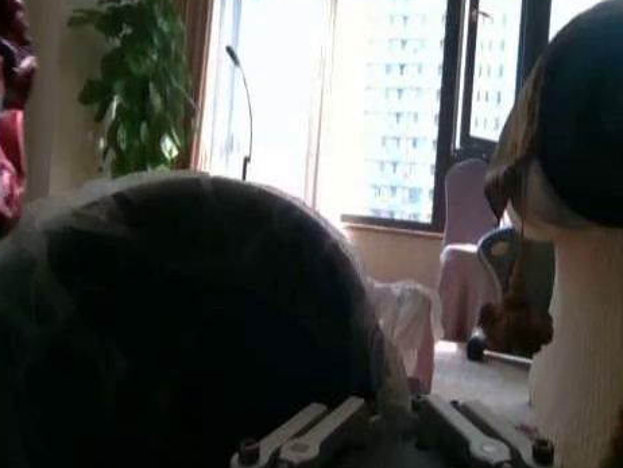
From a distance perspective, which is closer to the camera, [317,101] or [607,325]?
[607,325]

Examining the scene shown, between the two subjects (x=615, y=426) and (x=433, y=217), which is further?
(x=433, y=217)

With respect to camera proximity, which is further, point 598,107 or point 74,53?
point 74,53

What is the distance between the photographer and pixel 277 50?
11.739ft

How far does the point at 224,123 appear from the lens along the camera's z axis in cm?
371.8

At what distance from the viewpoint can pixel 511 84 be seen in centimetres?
296.6

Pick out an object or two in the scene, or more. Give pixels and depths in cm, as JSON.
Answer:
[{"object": "bin", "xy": [193, 321], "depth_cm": 22.3}]

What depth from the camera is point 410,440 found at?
7.12 inches

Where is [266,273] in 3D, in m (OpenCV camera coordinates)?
(-0.023, 0.015, 0.229)

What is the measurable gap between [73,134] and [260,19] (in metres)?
1.524

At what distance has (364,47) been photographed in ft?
11.371

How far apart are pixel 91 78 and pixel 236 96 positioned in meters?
1.029

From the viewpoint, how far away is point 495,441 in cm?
14.9

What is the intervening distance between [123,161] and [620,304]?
9.770 feet

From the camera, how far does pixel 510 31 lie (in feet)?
9.970

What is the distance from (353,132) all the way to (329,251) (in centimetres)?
332.5

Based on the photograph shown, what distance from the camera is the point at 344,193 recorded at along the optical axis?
347.1 centimetres

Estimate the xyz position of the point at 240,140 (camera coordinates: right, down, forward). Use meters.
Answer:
(-0.566, -0.563, 3.650)
